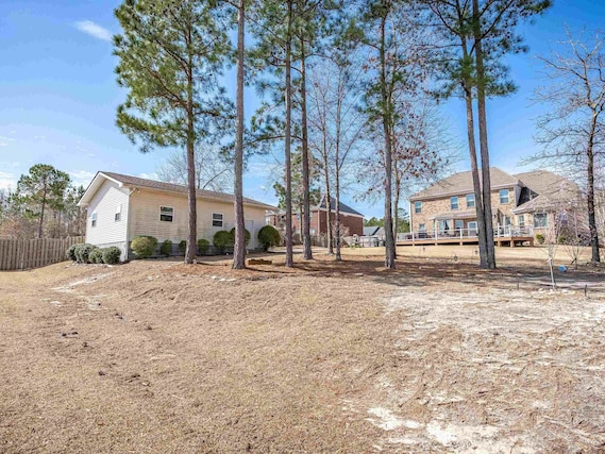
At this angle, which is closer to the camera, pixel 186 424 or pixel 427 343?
pixel 186 424

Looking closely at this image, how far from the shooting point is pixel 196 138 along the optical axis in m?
11.5

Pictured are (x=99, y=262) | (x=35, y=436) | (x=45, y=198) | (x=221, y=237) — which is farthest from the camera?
(x=45, y=198)

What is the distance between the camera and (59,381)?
11.0 feet

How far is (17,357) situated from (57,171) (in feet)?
95.5

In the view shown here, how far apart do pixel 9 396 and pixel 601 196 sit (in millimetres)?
15991

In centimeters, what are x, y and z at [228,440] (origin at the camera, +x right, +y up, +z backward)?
(-56, -161, -256)

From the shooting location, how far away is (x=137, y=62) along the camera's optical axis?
10407mm

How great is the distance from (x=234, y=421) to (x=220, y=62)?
11756 mm

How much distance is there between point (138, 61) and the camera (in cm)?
1045

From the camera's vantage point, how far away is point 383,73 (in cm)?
1089

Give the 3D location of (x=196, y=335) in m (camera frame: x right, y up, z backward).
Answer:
(-1.69, -1.72, -5.35)

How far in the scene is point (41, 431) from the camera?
96.7 inches

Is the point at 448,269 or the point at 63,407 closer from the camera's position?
the point at 63,407

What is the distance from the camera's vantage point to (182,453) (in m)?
2.35

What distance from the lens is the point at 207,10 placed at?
1105 centimetres

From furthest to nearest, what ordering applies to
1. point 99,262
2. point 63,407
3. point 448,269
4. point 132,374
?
point 99,262, point 448,269, point 132,374, point 63,407

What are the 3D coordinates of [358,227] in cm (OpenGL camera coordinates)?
(747, -2, -4618)

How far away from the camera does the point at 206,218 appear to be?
764 inches

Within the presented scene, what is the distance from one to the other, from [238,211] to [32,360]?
6.63 meters

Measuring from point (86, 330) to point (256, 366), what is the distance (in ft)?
11.0

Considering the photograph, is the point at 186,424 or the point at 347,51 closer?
the point at 186,424

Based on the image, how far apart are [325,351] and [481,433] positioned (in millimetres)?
1976
